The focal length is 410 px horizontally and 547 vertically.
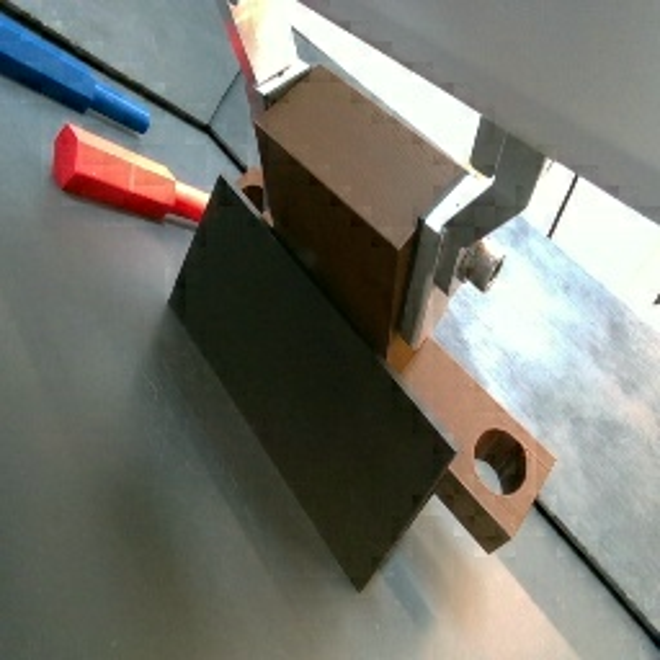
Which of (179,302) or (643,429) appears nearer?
(179,302)

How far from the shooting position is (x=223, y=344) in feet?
0.524

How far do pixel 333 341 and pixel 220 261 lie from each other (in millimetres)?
56

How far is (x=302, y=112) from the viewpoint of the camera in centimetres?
12.7

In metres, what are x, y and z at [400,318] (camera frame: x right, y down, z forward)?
(0.025, -0.003, 0.127)

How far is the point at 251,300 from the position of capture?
15.3 centimetres

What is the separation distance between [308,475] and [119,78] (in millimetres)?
381

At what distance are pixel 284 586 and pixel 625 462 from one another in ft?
1.081

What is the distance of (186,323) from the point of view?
0.170 metres

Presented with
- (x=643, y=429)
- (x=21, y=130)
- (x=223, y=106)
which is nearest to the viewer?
(x=21, y=130)

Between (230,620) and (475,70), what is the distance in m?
0.101

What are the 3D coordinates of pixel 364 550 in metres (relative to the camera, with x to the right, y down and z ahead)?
(0.014, 0.052, 0.129)

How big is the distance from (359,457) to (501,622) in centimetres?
9.9

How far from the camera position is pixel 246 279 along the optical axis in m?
0.154

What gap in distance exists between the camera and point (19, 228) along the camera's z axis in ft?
0.478

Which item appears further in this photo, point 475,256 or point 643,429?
point 643,429

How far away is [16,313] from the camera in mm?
119

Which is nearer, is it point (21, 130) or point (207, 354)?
point (207, 354)

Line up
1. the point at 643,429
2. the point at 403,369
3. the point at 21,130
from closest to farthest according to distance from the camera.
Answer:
the point at 403,369 → the point at 21,130 → the point at 643,429

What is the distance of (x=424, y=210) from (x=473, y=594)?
0.434 ft

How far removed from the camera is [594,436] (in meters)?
0.330

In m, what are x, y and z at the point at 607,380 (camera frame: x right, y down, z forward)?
(0.252, 0.031, 0.354)

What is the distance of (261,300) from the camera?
0.493ft
